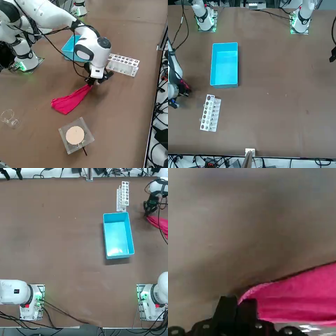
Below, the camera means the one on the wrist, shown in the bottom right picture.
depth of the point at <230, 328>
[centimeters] 11.0 centimeters from the camera.
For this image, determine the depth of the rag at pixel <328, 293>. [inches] Around 6.9 inches.
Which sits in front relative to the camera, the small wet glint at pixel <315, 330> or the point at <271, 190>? Looks like the point at <271, 190>.
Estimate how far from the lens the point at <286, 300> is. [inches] It's about 6.9 inches away.
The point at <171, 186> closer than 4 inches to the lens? no
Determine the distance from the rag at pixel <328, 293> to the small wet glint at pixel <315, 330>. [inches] About 2.6 inches apart.
